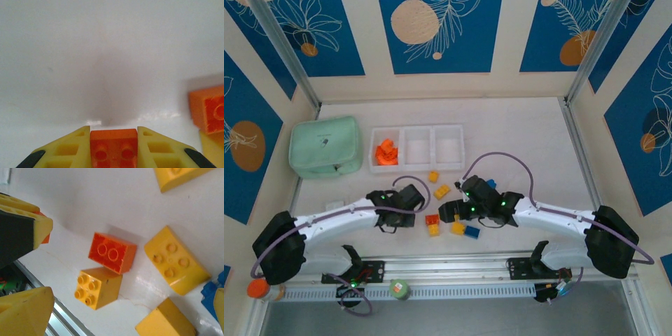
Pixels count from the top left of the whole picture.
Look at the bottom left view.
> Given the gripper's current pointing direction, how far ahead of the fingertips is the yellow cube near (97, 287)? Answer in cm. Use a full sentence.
Along where the gripper points, the separation between its tips and the yellow cube near (97, 287) is 5.2 centimetres.
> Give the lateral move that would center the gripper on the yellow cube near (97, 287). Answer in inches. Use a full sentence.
In the left-right direction, the yellow cube near (97, 287) is displaced from the claw by 1.4 inches to the left.
